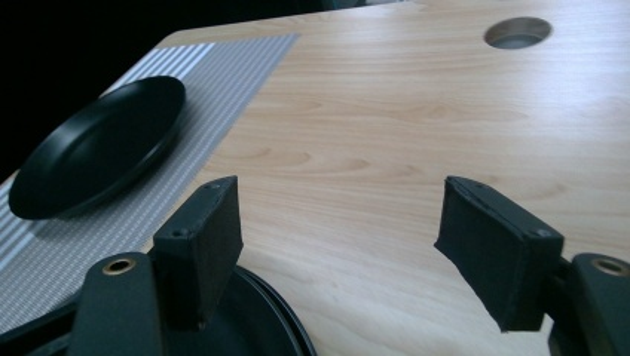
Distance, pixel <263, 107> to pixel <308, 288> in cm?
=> 20.2
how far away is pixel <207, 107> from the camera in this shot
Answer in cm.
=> 36.9
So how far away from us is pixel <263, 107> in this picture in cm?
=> 33.1
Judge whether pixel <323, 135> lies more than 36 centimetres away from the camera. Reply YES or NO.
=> NO
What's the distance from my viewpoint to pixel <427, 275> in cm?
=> 17.5
